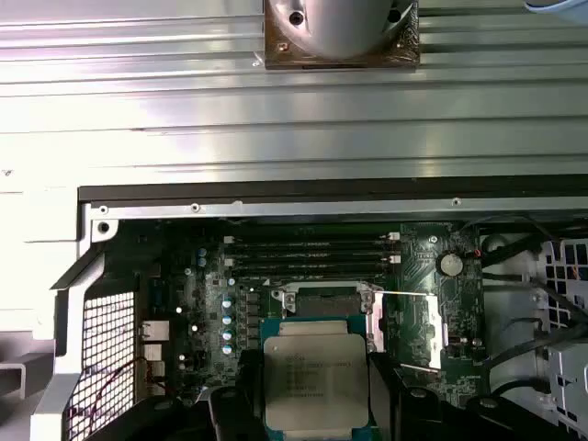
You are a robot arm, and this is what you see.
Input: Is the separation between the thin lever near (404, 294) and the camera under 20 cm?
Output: Nope
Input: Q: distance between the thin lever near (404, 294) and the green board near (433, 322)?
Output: Around 5.1 cm
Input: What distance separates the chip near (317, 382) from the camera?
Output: Around 14.7 cm
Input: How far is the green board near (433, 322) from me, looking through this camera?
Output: Around 28.4 cm
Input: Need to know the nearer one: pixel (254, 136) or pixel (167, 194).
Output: Pixel (167, 194)
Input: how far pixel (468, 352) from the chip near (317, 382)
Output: Around 23.8 cm
